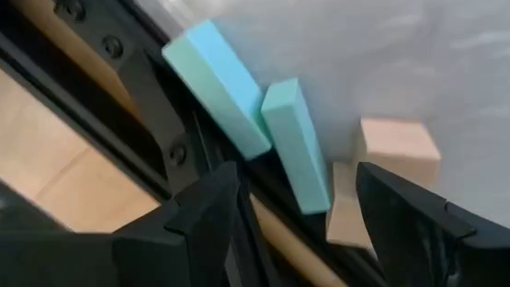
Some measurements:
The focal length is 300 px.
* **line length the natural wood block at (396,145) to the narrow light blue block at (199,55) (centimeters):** 9.4
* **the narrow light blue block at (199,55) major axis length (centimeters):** 6.0
